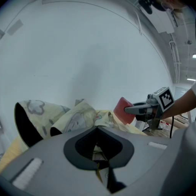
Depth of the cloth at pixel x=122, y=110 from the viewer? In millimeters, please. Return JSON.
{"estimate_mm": 241}
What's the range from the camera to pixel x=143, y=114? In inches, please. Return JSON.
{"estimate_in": 7.0}
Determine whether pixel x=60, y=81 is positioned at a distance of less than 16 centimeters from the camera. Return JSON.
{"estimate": false}
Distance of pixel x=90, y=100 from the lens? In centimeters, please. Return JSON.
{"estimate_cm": 49.8}
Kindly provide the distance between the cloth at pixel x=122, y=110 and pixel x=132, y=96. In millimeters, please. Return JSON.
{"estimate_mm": 523}
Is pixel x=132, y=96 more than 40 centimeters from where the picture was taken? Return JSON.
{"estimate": true}
